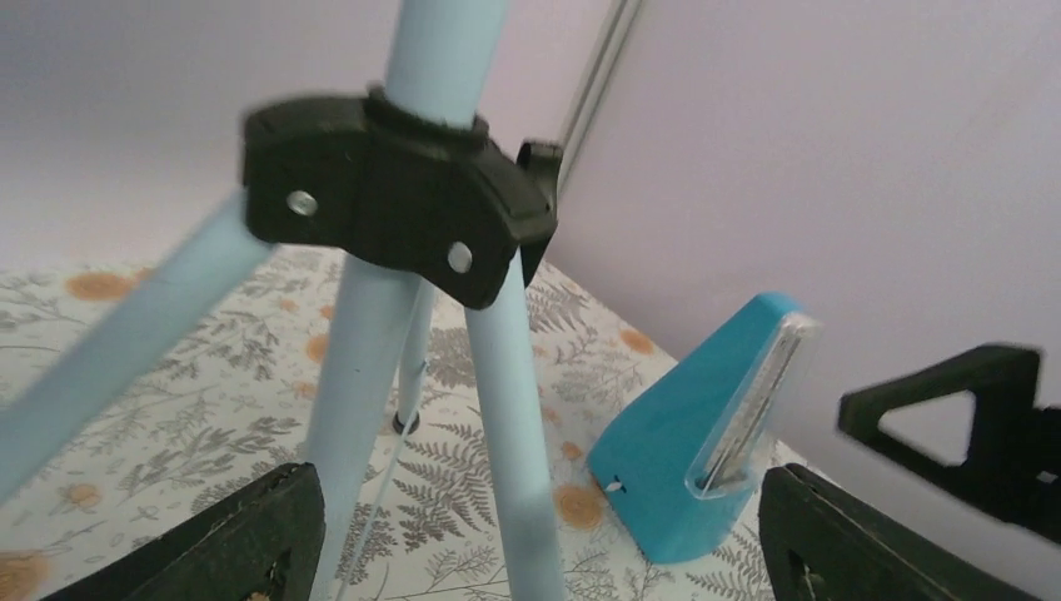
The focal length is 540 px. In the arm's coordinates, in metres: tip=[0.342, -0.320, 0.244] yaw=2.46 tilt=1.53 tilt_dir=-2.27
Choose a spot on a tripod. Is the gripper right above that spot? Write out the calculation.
Tripod: at (380, 178)
Spot straight below the gripper: below the picture
Error right in the picture ~ -0.046 m
Error up in the picture ~ 0.034 m
Picture right, in the arm's axes = (cos(yaw), sin(yaw)) = (cos(2.46), sin(2.46)) = (-0.777, 0.630)
Picture up, in the arm's axes = (-sin(yaw), cos(yaw)) = (-0.630, -0.777)
Move = error right * picture right + error up * picture up = -0.046 * (-0.777, 0.630) + 0.034 * (-0.630, -0.777) = (0.014, -0.055) m
Goal = tip + move = (0.342, -0.320) + (0.014, -0.055) = (0.356, -0.375) m
Distance to move = sqrt(0.014**2 + (-0.055)**2) = 0.057 m
Lined up (within 0.02 m)? 0.057 >= 0.02, so no
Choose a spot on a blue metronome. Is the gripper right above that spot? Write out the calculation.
Blue metronome: at (680, 456)
Spot straight below the gripper: below the picture
Error right in the picture ~ 0.163 m
Error up in the picture ~ 0.218 m
Picture right, in the arm's axes = (cos(yaw), sin(yaw)) = (cos(2.46), sin(2.46)) = (-0.777, 0.630)
Picture up, in the arm's axes = (-sin(yaw), cos(yaw)) = (-0.630, -0.777)
Move = error right * picture right + error up * picture up = 0.163 * (-0.777, 0.630) + 0.218 * (-0.630, -0.777) = (-0.264, -0.067) m
Goal = tip + move = (0.342, -0.320) + (-0.264, -0.067) = (0.078, -0.387) m
Distance to move = sqrt((-0.264)**2 + (-0.067)**2) = 0.272 m
Lined up (within 0.02 m)? 0.272 >= 0.02, so no
